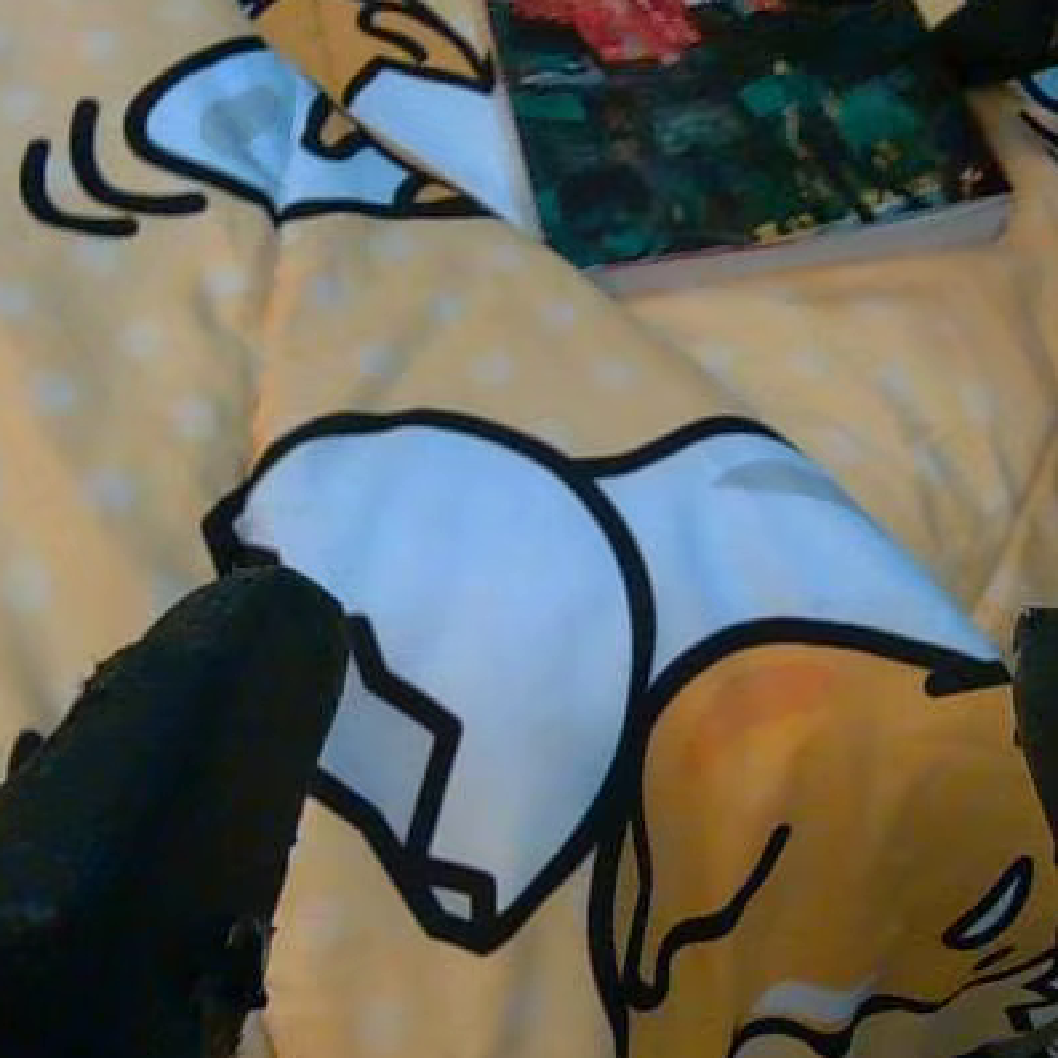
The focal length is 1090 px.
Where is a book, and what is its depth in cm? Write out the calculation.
Pixel: (712, 129)
Edges: (511, 104), (920, 44)
Size in pixels = √((920 − 511)² + (104 − 44)²) = 413 px
Actual size ≈ 13.5 cm
Distance = focal length × actual size ÷ size in pixels = 1090 × 13.5 ÷ 413 = 35.6 cm
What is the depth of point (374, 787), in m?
0.233
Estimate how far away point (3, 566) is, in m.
0.223
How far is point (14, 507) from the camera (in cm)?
22.8
